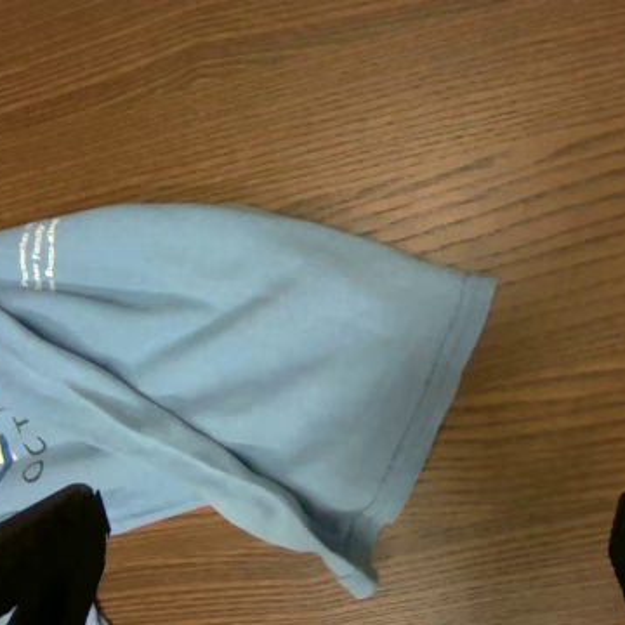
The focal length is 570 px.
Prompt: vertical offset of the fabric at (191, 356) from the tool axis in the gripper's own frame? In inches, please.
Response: 3.5 in down

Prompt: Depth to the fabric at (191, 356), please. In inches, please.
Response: 12.9 in

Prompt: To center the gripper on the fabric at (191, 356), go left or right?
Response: left

